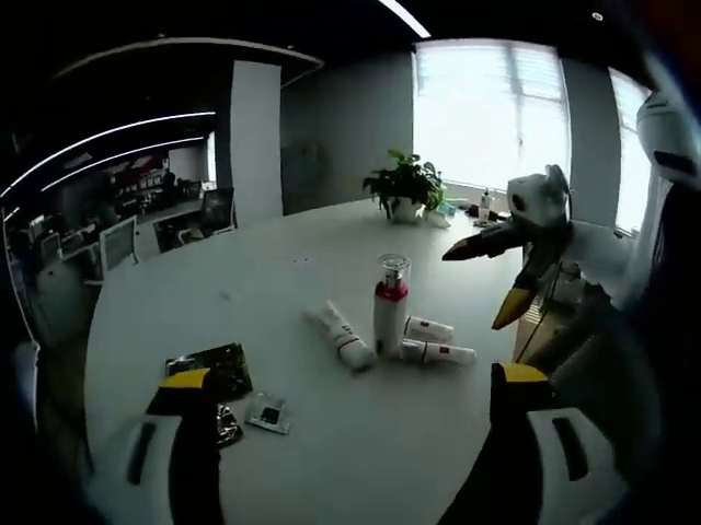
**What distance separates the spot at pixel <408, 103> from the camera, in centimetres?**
220.6 cm

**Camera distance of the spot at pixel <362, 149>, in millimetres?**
2789 mm

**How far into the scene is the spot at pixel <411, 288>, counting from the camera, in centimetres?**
54.4 cm

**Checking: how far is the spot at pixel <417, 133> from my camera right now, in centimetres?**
233.2 cm

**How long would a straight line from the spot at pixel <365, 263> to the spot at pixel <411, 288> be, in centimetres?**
17.8 cm

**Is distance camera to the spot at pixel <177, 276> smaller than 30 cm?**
no

